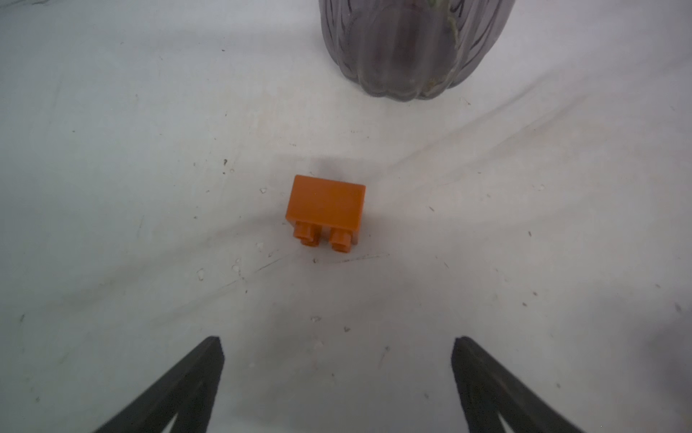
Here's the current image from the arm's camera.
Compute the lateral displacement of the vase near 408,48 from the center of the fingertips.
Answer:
Right: 3.4 cm.
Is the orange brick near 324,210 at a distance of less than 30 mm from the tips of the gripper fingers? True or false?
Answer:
False.
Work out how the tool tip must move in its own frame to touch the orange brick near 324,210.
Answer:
Left: 0.7 cm, up: 4.2 cm, forward: 3.1 cm.
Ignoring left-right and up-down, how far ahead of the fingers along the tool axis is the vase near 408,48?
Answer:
7.9 cm.
